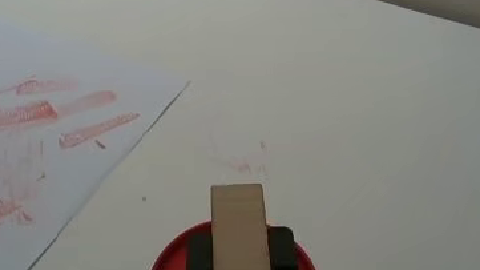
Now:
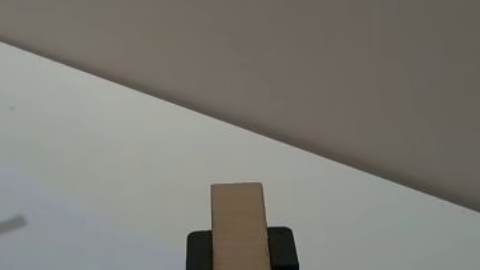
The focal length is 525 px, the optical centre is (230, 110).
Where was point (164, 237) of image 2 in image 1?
[50, 27]
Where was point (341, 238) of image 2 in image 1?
[234, 22]
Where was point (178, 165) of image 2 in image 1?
out of view
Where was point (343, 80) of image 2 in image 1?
out of view
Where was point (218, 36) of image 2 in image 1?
out of view
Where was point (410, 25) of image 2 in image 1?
out of view
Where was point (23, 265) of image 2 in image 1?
out of view
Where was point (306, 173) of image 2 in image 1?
out of view
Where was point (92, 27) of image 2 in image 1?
out of view
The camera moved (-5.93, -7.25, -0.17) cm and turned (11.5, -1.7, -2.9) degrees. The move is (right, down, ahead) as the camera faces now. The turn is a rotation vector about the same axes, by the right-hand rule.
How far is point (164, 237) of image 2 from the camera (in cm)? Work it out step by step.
Match in image 1: (50, 27)
Lens distortion: small
With the camera's turn undone = (50, 27) rotated by (-11.5, 1.7, 2.9) degrees = (71, 125)
Disparity in y = 125 − 237 = -112 px
Pixels from centre = 125 − 110 = 15 px
Depth = (focal length × move down − pixels from centre × move ahead) ÷ disparity = (525 × (-7.25) − 15 × (-0.17)) ÷ (-112) = (-3806.25 − (-2.55)) ÷ (-112) = -3803.7 ÷ (-112) = 34.0 cm
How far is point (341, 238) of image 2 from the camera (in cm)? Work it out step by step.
Match in image 1: (234, 22)
Lens distortion: small
With the camera's turn undone = (234, 22) rotated by (-11.5, 1.7, 2.9) degrees = (251, 129)
Disparity in y = 129 − 238 = -109 px
Pixels from centre = 129 − 110 = 19 px
Depth = (focal length × move down − pixels from centre × move ahead) ÷ disparity = (525 × (-7.25) − 19 × (-0.17)) ÷ (-109) = (-3806.25 − (-3.23)) ÷ (-109) = -3803.02 ÷ (-109) = 34.9 cm
